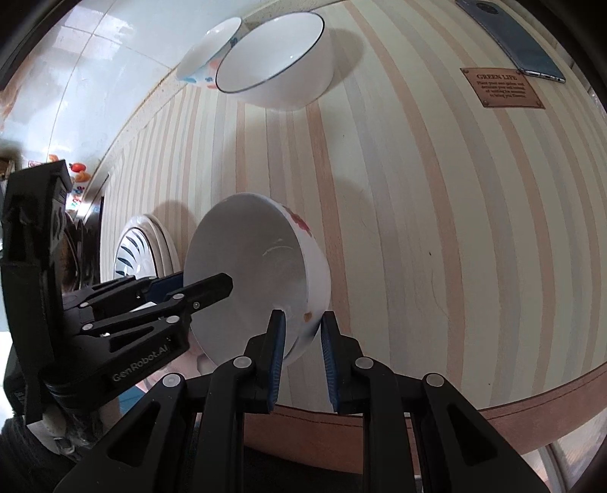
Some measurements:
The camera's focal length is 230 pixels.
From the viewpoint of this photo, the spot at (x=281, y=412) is 192 millimetres away.
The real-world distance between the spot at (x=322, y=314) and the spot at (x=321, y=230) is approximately 82 millimetres.
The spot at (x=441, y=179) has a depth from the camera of 139 millimetres.
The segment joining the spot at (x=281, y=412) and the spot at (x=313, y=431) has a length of 37 millimetres.
